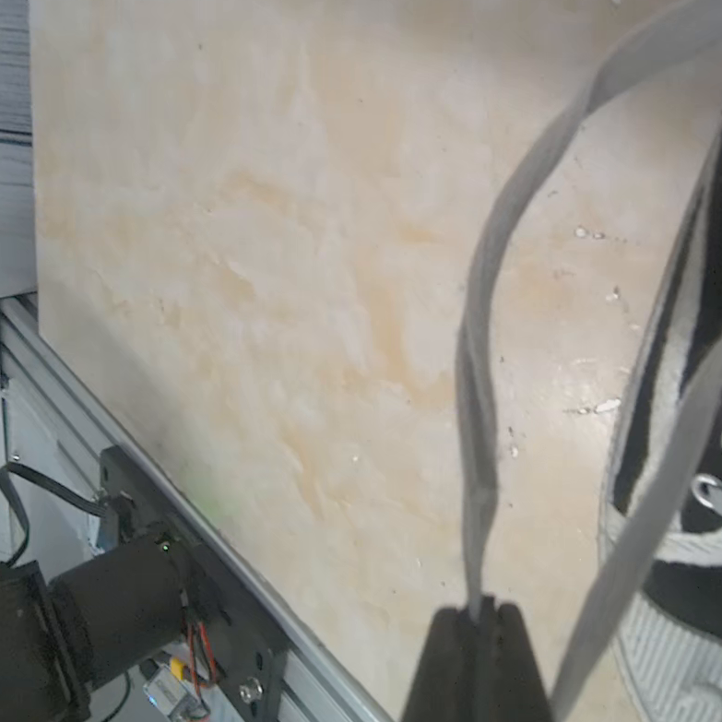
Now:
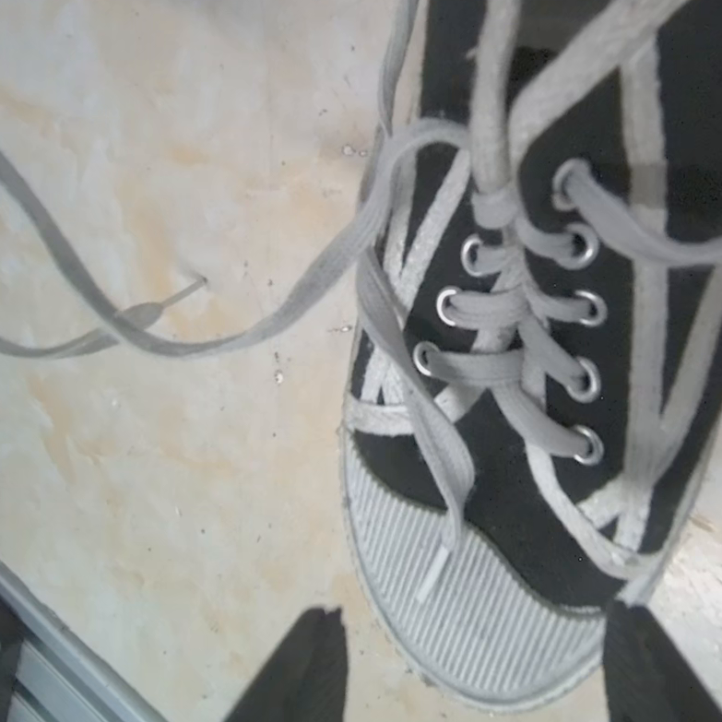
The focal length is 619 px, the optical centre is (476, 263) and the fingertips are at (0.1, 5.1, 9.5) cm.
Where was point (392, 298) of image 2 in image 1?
[667, 426]
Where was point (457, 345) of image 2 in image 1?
out of view
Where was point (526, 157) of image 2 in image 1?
out of view
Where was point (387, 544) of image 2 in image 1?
[661, 661]
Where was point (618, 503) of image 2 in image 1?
out of view
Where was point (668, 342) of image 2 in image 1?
out of view
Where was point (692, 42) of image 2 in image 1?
out of view
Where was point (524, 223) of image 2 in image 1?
out of view
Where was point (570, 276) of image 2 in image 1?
out of view
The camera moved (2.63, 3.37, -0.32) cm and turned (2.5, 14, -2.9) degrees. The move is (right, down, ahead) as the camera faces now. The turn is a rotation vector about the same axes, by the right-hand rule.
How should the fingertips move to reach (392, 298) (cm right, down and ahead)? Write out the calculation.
Same point in image 1: (667, 426)
Lens distortion: small
Without the rotation = (667, 426) rotated by (-2.5, -14, 2.9) degrees = (503, 453)
Parallax in y = 453 − 298 = 155 px
Pixels from centre = 453 − 263 = 190 px
Depth = (focal length × move down − pixels from centre × move ahead) ÷ parallax = (619 × 3.37 − 190 × (-0.32)) ÷ 155 = (2086.03 − (-60.8)) ÷ 155 = 2146.83 ÷ 155 = 13.9 cm
Right of the camera = (x − centre x) × depth ÷ focal length = (392 − 476) × 13.9 ÷ 619 = -1.9 cm
Down from the camera = (y − centre y) × depth ÷ focal length = (298 − 263) × 13.9 ÷ 619 = 0.8 cm
Offset = (right, down, depth) − fingertips = (-1.9, 0.8, 13.9) − (0.1, 5.1, 9.5) = (-2.0, -4.3, 4.4) cm
Is that point where the fingertips would close? no
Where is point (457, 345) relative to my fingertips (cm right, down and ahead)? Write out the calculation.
Same point in image 1: out of view, so can't triangulate
Depth by eye ≈ 13.9 cm
Right of the camera = (x − centre x) × depth ÷ focal length = (457 − 476) × 13.9 ÷ 619 = -0.4 cm
Down from the camera = (y − centre y) × depth ÷ focal length = (345 − 263) × 13.9 ÷ 619 = 1.8 cm
Offset = (right, down, depth) − fingertips = (-0.4, 1.8, 13.9) − (0.1, 5.1, 9.5) = (-0.5, -3.3, 4.4) cm
Is that point where the fingertips would close? no
